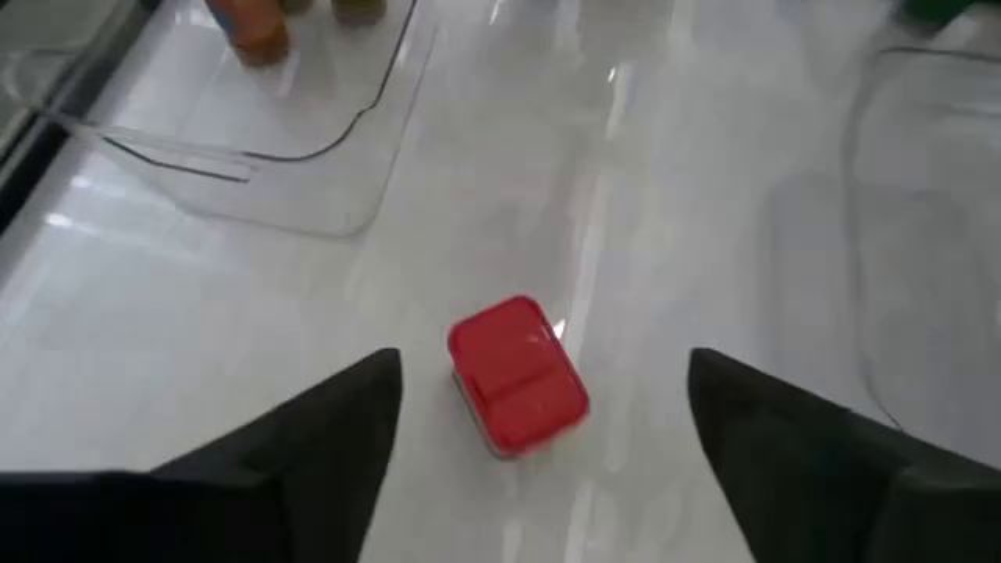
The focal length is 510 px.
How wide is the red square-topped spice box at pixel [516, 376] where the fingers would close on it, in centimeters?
That'd be about 5 cm.
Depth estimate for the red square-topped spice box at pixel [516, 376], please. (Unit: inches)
Somewhere near 9 in.
